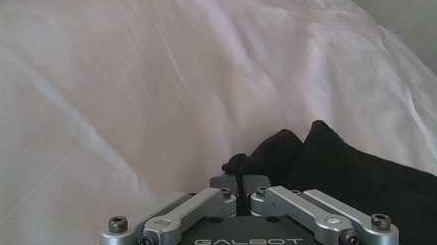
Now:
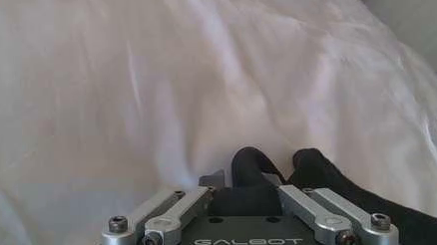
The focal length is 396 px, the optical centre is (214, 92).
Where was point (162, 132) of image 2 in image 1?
[196, 105]
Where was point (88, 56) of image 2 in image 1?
[133, 45]
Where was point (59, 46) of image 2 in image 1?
[111, 38]
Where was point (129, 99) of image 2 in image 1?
[168, 78]
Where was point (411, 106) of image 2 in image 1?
[394, 81]
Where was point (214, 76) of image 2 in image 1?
[225, 60]
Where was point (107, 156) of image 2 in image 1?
[161, 122]
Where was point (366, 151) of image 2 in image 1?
[358, 121]
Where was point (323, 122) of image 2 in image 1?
[319, 96]
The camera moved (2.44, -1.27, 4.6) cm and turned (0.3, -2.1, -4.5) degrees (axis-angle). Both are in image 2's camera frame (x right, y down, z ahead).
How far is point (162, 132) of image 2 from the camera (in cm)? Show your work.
Same point in image 1: (196, 105)
Lens distortion: small
Corrected for the turn = (196, 105) rotated by (-0.3, 2.1, 4.5) degrees = (209, 106)
Shift in x = 209 - 162 = 47 px
Pixels from centre = 209 - 214 = -5 px
Depth = (focal length * move right - pixels from centre * move ahead) / shift = (396 * 2.44 - (-5) * 4.6) / 47 = (966.24 - (-23)) / 47 = 989.24 / 47 = 21.0 cm
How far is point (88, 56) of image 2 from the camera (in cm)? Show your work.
Same point in image 1: (133, 45)
Lens distortion: small
Corrected for the turn = (133, 45) rotated by (-0.3, 2.1, 4.5) degrees = (152, 42)
Shift in x = 152 - 88 = 64 px
Pixels from centre = 152 - 214 = -62 px
Depth = (focal length * move right - pixels from centre * move ahead) / shift = (396 * 2.44 - (-62) * 4.6) / 64 = (966.24 - (-285.2)) / 64 = 1251.44 / 64 = 19.6 cm
